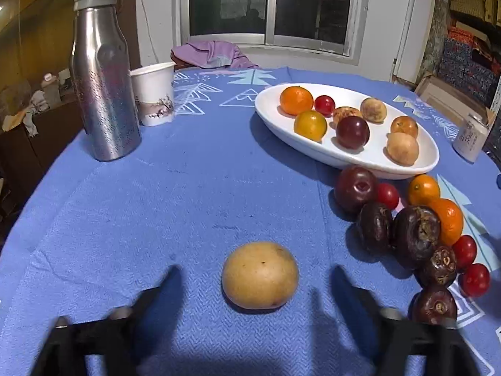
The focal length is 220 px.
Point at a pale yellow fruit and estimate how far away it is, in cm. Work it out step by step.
Position in the image: (259, 273)
Opposite edges: (222, 275), (298, 275)
Span in pixels = 298 - 222 = 76 px
Actual span: about 4.1 cm
Distance from the camera = focal length * actual span / span in pixels = 220 * 4.1 / 76 = 11.9 cm
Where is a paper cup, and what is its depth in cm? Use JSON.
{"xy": [152, 82], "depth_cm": 23.4}
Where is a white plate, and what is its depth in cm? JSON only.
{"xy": [326, 151], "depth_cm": 18.1}
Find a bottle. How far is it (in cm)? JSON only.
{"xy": [99, 59], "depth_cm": 14.3}
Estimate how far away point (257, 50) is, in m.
1.106
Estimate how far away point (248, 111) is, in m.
0.310
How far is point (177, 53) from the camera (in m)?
0.848
